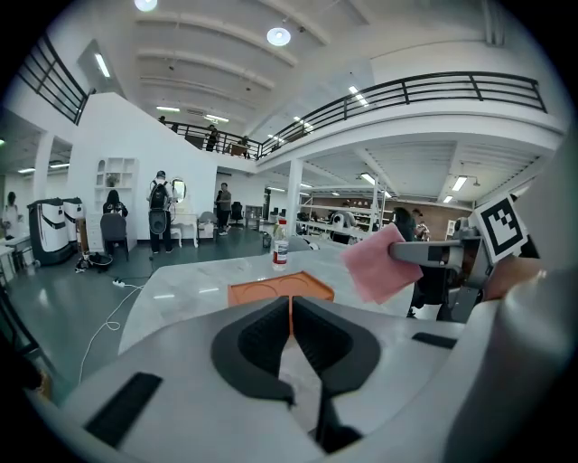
Tell me the depth offset from pixel [240, 296] to pixel [323, 118]. Report lengths in meters. Format: JSON

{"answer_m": 2.5}

Please tell me whether pixel [263, 180] or pixel [405, 245] is farther from the camera. Format: JSON

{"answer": "pixel [263, 180]"}

distance from camera to pixel [274, 216]? Report lengths in meters. Format: JSON

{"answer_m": 5.6}

Identify whichever of pixel [219, 127] and pixel [331, 263] lies farther from the camera. Format: JSON

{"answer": "pixel [219, 127]"}

Based on this photo, what's the distance between pixel [323, 118] and pixel [331, 263]? Report lengths in meters. Format: JSON

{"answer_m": 3.7}

Pixel [219, 127] to pixel [240, 296], how far? Report lengths in meters. Format: JSON

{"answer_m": 6.3}

